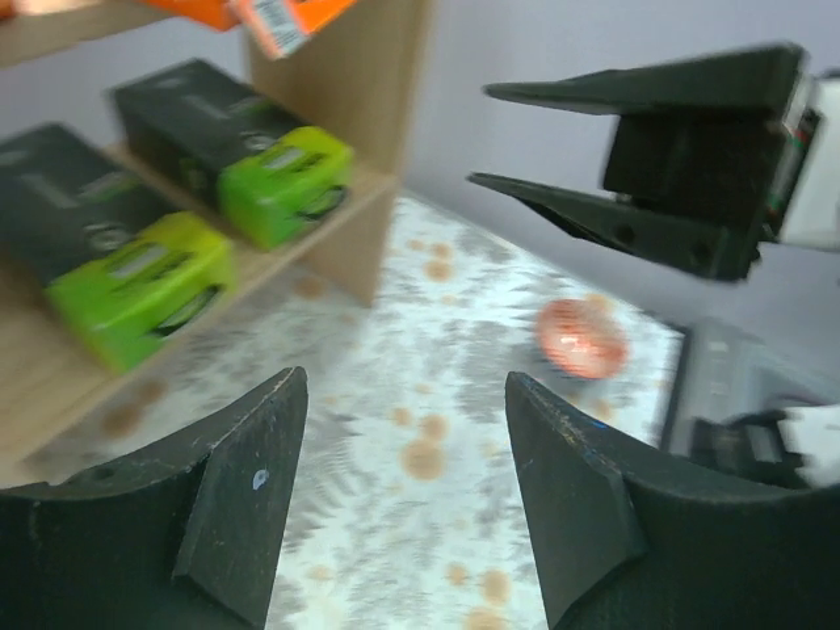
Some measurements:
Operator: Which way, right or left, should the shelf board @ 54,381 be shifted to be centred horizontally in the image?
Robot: Right.
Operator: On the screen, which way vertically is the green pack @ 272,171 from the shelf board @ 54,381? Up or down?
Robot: Up.
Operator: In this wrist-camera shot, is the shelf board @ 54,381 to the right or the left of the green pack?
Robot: Left.
